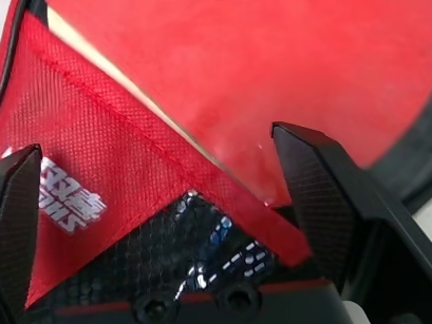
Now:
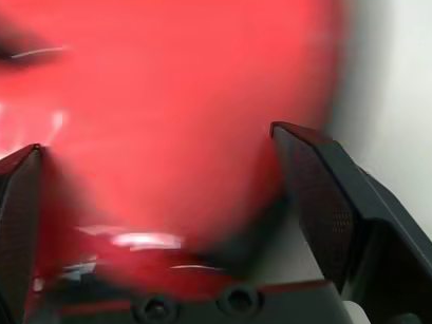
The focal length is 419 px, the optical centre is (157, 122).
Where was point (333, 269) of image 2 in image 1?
on the gripper
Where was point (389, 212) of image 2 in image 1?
on the gripper
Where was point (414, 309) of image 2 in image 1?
on the gripper
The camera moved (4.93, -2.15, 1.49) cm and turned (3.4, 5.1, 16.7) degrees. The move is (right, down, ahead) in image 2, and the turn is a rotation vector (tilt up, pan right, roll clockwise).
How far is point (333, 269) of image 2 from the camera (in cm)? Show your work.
Same point in image 1: it moves with the camera, so can't triangulate
Depth by eye ≈ 9.6 cm
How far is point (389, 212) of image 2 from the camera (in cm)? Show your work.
Same point in image 1: it moves with the camera, so can't triangulate
Depth by eye ≈ 8.4 cm
